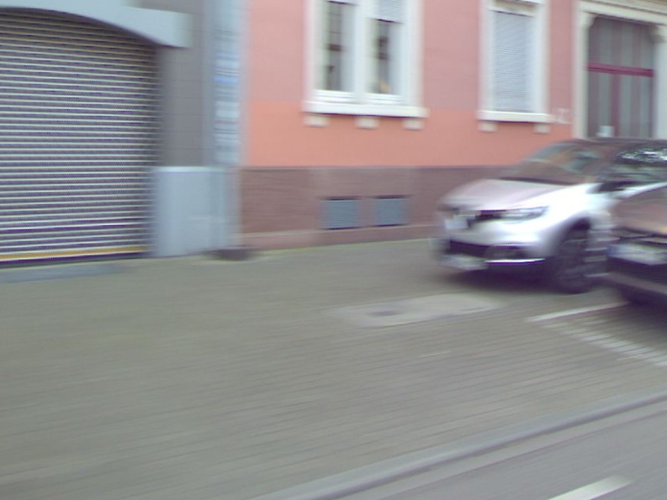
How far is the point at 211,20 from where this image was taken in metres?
10.6

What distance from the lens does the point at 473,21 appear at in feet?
41.3

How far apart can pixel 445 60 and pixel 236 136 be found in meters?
3.53

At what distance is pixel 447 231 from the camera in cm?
890

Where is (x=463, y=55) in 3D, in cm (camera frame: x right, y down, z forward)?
(198, -287, 1259)

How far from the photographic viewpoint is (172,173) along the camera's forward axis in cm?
1053

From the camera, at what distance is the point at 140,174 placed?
10835 mm

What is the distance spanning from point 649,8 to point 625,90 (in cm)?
202

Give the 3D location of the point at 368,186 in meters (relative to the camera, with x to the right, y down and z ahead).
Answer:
(0.50, -0.86, 11.91)

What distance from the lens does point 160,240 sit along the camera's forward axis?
10.6 meters

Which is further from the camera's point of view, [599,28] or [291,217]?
[599,28]

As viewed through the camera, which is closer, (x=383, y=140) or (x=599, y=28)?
(x=383, y=140)

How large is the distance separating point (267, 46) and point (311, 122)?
3.74 ft

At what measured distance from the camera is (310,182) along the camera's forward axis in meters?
11.5

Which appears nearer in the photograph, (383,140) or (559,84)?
(383,140)

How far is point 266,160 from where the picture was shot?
11.2m

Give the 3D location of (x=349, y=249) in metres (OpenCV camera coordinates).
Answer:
(0.23, -0.01, 11.12)

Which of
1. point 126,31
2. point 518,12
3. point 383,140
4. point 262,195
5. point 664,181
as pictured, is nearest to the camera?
point 664,181

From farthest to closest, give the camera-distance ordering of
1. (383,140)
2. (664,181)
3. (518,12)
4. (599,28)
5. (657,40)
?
(599,28)
(657,40)
(518,12)
(383,140)
(664,181)

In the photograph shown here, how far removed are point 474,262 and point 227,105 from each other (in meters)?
3.96

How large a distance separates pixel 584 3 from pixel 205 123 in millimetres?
7133

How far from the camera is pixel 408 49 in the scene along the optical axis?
12.1m

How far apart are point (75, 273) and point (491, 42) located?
6949mm
